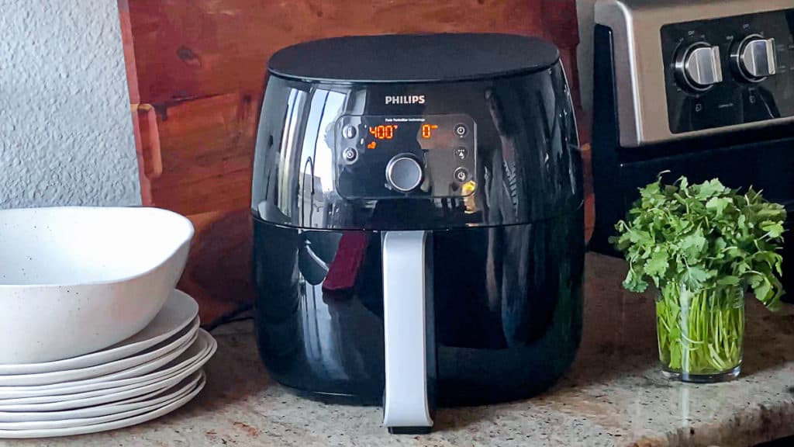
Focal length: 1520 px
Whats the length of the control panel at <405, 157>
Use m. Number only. 0.12
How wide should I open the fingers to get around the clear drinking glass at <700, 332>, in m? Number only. 0.08
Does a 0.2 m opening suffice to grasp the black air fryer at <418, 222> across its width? No.
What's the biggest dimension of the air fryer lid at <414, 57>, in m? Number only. 0.27
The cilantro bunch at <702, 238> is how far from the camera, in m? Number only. 1.40
